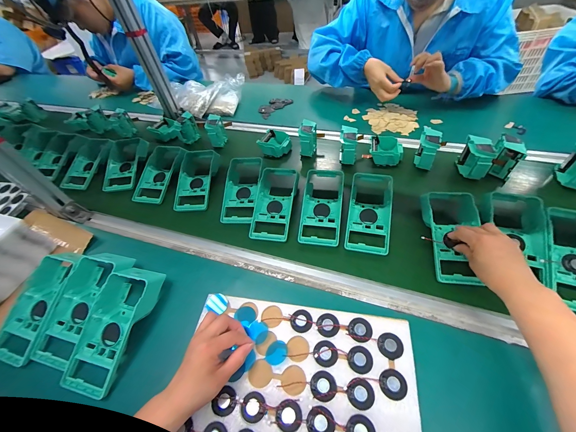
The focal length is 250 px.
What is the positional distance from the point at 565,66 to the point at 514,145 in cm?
45.6

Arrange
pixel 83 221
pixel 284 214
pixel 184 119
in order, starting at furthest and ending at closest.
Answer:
pixel 184 119
pixel 83 221
pixel 284 214

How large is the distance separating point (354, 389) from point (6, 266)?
2.174ft

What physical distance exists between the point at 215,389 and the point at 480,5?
1048mm

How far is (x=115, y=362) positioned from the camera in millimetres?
382

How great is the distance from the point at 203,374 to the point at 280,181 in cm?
43.8

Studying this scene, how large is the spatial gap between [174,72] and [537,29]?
2263 millimetres

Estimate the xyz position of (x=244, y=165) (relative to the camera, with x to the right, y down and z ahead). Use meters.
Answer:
(-0.116, -0.134, 0.664)

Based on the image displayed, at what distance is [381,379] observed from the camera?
0.335 m

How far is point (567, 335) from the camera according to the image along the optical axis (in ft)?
0.902

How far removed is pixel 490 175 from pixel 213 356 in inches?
26.54

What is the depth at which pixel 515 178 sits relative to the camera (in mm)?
599

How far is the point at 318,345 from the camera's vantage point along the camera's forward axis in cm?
37.1

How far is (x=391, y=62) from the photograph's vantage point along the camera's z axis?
81.6 cm

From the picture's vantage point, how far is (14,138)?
3.180 feet

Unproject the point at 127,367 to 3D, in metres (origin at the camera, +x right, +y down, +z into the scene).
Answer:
(-0.251, 0.237, 0.394)

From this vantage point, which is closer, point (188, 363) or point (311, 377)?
point (188, 363)

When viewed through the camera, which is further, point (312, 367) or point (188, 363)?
point (312, 367)

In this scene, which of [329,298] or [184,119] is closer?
[329,298]

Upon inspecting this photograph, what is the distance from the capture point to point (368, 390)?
1.077ft

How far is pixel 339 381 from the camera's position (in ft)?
1.114

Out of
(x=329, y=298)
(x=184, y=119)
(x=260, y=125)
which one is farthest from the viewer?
(x=260, y=125)

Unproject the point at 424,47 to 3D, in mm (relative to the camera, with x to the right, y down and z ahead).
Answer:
(419, -517, 767)
